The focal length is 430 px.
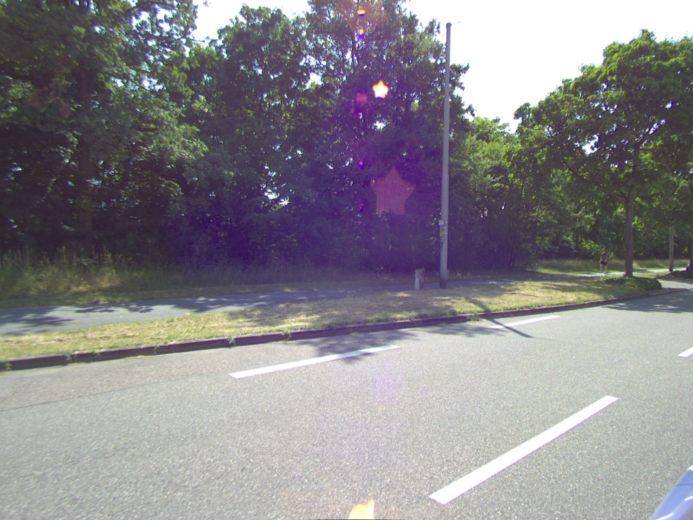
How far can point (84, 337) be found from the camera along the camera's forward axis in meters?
7.07

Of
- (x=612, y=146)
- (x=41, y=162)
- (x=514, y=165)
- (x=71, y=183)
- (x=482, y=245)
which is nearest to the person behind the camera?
(x=41, y=162)

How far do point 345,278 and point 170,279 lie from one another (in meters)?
7.00

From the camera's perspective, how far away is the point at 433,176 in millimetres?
21250

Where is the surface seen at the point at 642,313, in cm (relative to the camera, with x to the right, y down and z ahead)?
(807, 139, 1153)

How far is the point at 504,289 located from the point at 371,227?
7198 millimetres

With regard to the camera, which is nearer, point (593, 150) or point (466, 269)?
point (593, 150)

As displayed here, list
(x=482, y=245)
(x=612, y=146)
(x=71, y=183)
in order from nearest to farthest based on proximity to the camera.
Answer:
(x=71, y=183) → (x=612, y=146) → (x=482, y=245)

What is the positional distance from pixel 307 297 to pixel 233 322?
4.03 metres

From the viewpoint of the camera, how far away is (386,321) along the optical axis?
911 cm

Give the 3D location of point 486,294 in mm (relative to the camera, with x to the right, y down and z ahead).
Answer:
(4391, 1052, 13381)

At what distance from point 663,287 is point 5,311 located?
24.8m

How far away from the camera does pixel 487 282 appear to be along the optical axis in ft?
63.6

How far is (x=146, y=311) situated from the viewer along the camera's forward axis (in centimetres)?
964

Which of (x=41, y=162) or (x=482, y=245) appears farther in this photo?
(x=482, y=245)

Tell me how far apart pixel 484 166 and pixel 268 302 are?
1820cm

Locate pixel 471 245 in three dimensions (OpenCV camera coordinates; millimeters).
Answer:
(8124, -914, 27582)

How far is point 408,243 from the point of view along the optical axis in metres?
22.2

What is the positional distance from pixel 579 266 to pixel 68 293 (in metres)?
34.4

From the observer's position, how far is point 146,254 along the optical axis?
1753 centimetres

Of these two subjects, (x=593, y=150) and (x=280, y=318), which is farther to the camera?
(x=593, y=150)

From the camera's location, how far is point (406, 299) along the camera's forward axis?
12244 mm

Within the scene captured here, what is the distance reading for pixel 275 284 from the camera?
599 inches
